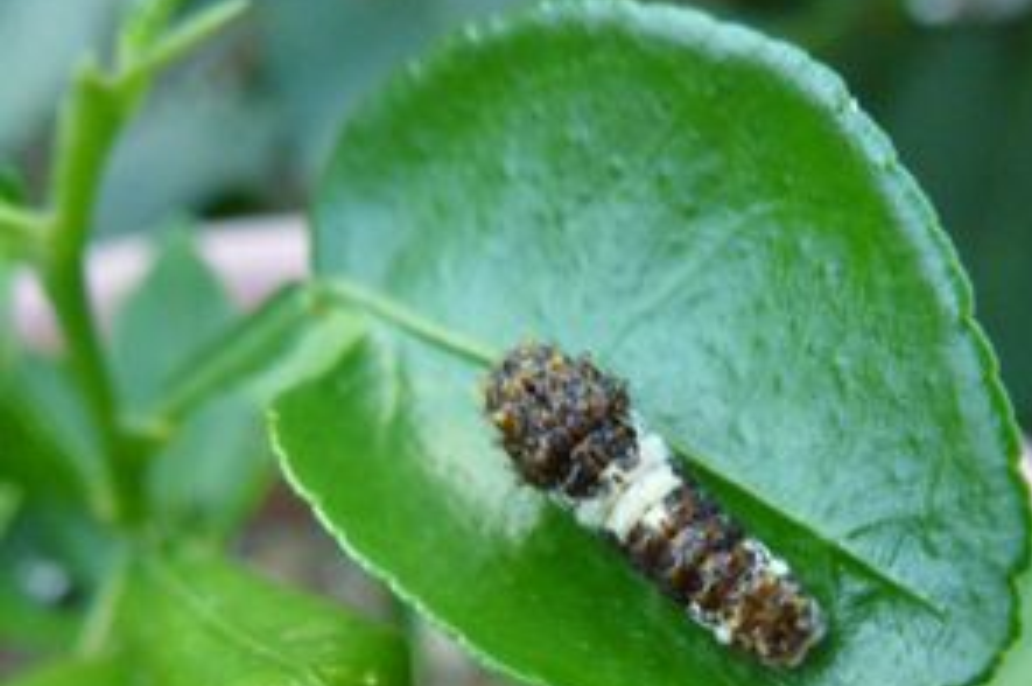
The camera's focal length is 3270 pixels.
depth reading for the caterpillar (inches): 5.4
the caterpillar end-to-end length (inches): 0.7
